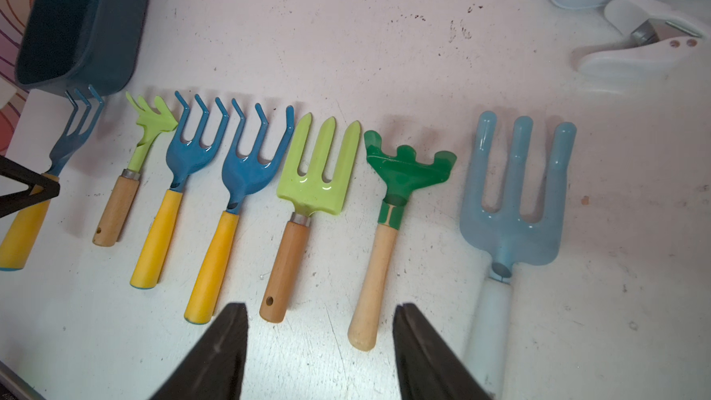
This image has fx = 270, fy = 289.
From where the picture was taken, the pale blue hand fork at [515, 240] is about 20.0 centimeters away.
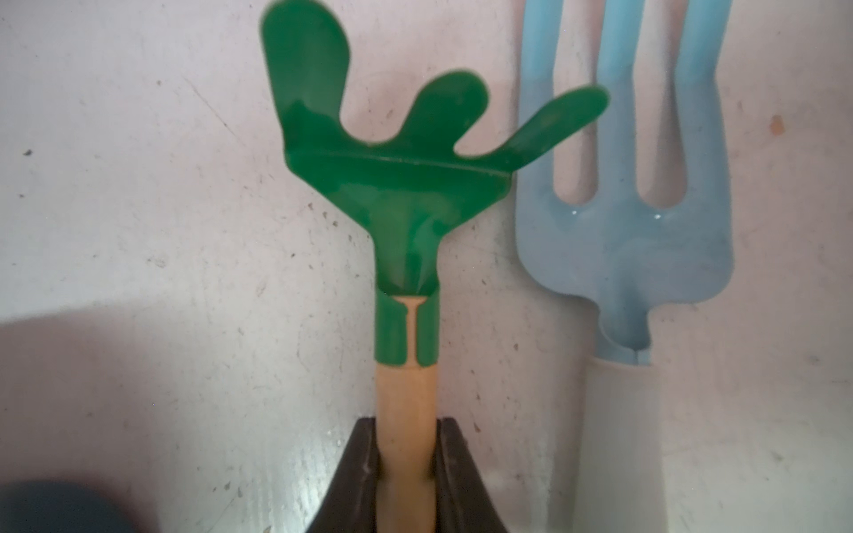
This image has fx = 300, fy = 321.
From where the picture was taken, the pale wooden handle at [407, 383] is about 8.0 centimeters away.
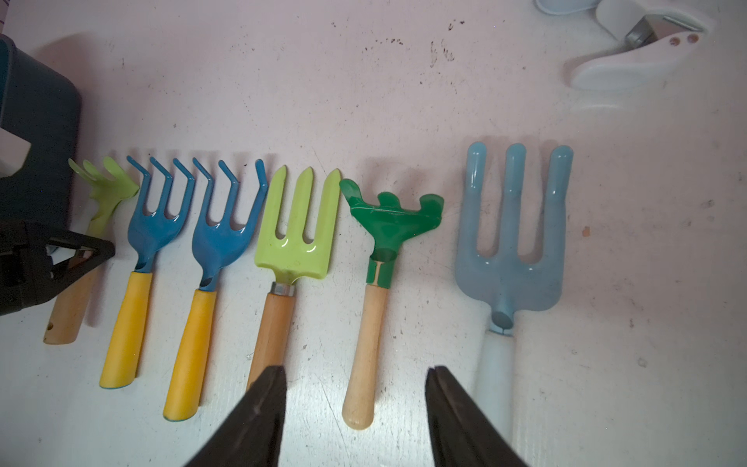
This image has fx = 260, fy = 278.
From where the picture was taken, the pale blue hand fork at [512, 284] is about 17.3 centimeters away.
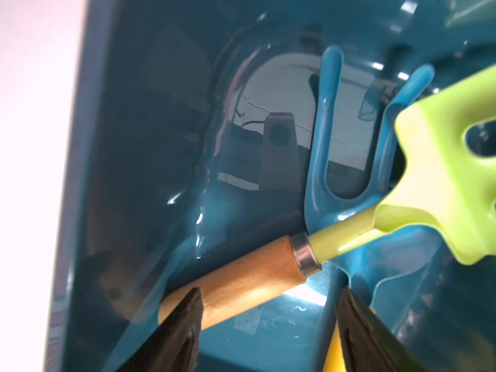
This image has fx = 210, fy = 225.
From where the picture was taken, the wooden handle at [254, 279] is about 10.9 centimeters away.
